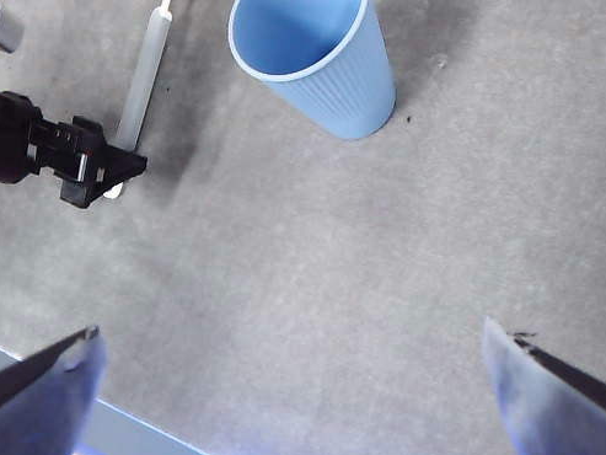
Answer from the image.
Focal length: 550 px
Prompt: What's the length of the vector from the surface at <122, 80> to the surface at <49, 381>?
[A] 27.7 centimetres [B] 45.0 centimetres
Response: B

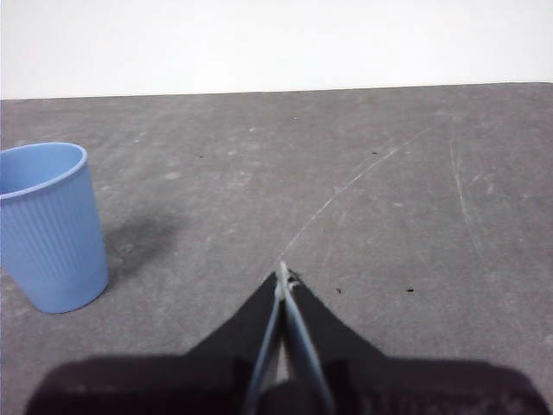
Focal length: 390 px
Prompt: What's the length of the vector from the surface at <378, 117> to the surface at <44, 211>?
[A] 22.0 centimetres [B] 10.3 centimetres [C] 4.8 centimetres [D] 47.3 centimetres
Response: D

